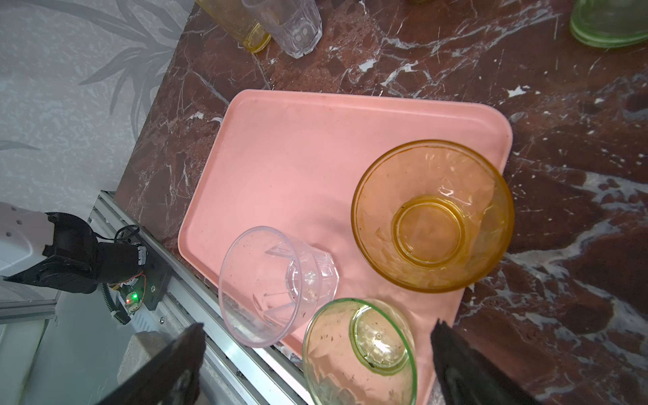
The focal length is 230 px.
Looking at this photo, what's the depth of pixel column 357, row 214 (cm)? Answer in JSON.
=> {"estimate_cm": 15.5}
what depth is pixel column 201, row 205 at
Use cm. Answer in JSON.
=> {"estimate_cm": 37.9}
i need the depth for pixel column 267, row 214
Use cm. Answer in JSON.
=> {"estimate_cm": 30.6}
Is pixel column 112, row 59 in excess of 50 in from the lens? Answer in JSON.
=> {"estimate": false}
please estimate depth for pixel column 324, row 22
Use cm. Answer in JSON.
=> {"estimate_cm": 34.2}
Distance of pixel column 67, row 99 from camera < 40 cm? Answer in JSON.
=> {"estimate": false}
